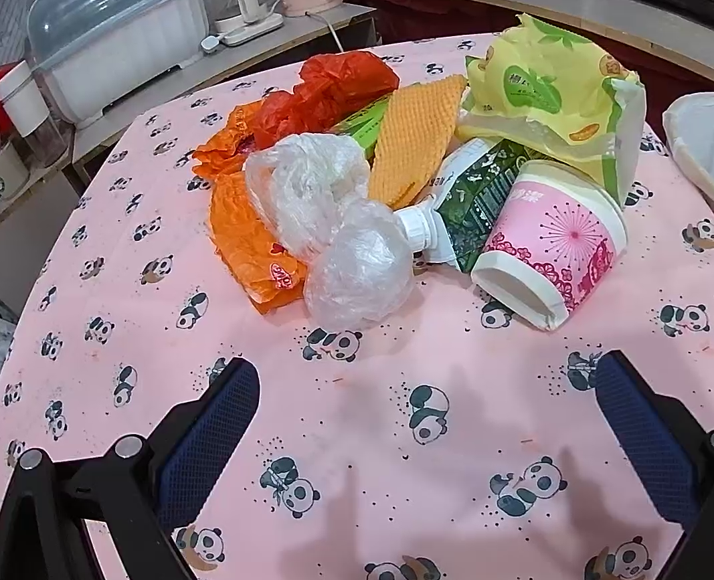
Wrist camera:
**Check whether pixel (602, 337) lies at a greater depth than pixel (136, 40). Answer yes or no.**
no

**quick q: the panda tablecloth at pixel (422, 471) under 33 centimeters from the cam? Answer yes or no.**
yes

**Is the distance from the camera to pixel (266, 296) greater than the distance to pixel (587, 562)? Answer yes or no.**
yes

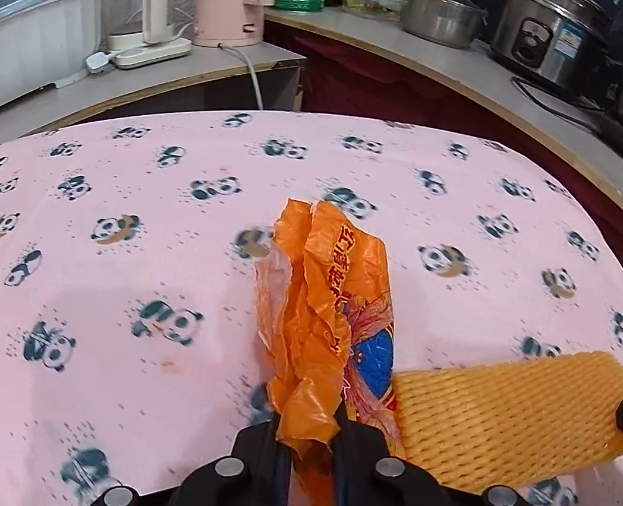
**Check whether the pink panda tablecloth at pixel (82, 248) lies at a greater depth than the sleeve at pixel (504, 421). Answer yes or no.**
yes

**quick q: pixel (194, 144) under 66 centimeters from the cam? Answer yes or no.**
yes

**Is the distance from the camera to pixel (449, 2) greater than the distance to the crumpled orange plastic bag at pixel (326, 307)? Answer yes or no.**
yes

